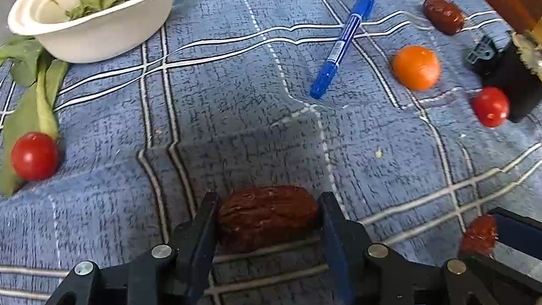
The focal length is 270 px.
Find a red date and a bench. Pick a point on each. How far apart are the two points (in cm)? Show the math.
Red date: at (267, 216), depth ~ 10.4 cm
Bench: at (227, 95), depth ~ 15.7 cm
Difference across the image ~ 5.9 cm
Depth difference = 15.7 - 10.4 = 5.3 cm
Straight-line distance = sqrt(difference across the image**2 + depth difference**2) = sqrt(5.9**2 + 5.3**2) = 7.9 cm
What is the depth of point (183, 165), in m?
0.126
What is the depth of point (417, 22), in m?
0.210
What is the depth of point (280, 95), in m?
0.153
